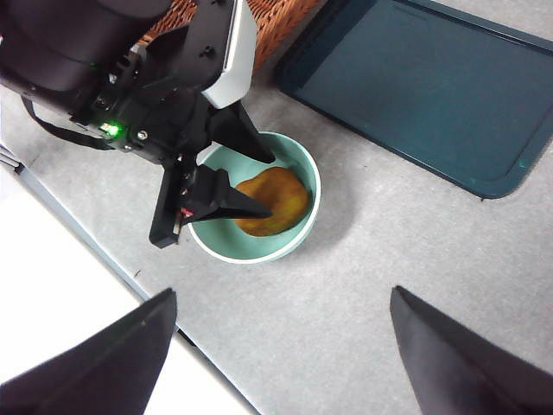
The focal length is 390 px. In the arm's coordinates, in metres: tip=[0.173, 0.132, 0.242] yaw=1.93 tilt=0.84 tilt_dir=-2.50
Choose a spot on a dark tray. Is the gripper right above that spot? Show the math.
Dark tray: pixel (448, 86)
Spot straight below the gripper: (360, 351)
Error right in the image ≈ 0.099 m
Error up in the image ≈ 0.236 m
Image right, in the arm's axes = (cos(yaw), sin(yaw)) = (cos(1.93), sin(1.93)) = (-0.352, 0.936)
Image up, in the arm's axes = (-sin(yaw), cos(yaw)) = (-0.936, -0.352)
Move = error right × image right + error up × image up = 0.099 × (-0.352, 0.936) + 0.236 × (-0.936, -0.352) = (-0.256, 0.010) m
Target = tip + move = (0.173, 0.132) + (-0.256, 0.010) = (-0.083, 0.142) m
Length of the move = √((-0.256)² + 0.010²) = 0.256 m
Lined up (within 0.02 m)? 0.256 ≥ 0.02, so no
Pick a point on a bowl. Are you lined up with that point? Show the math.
Bowl: pixel (219, 237)
Spot straight below the gripper: (360, 351)
Error right in the image ≈ -0.115 m
Error up in the image ≈ 0.094 m
Image right, in the arm's axes = (cos(yaw), sin(yaw)) = (cos(1.93), sin(1.93)) = (-0.352, 0.936)
Image up, in the arm's axes = (-sin(yaw), cos(yaw)) = (-0.936, -0.352)
Move = error right × image right + error up × image up = -0.115 × (-0.352, 0.936) + 0.094 × (-0.936, -0.352) = (-0.048, -0.141) m
Target = tip + move = (0.173, 0.132) + (-0.048, -0.141) = (0.125, -0.009) m
Length of the move = √((-0.048)² + (-0.141)²) = 0.149 m
Lined up (within 0.02 m)? 0.149 ≥ 0.02, so no
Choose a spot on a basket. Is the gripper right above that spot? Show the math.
Basket: pixel (277, 16)
Spot straight below the gripper: (360, 351)
Error right in the image ≈ -0.052 m
Error up in the image ≈ 0.303 m
Image right, in the arm's axes = (cos(yaw), sin(yaw)) = (cos(1.93), sin(1.93)) = (-0.352, 0.936)
Image up, in the arm's axes = (-sin(yaw), cos(yaw)) = (-0.936, -0.352)
Move = error right × image right + error up × image up = -0.052 × (-0.352, 0.936) + 0.303 × (-0.936, -0.352) = (-0.265, -0.155) m
Target = tip + move = (0.173, 0.132) + (-0.265, -0.155) = (-0.092, -0.023) m
Length of the move = √((-0.265)² + (-0.155)²) = 0.307 m
Lined up (within 0.02 m)? 0.307 ≥ 0.02, so no
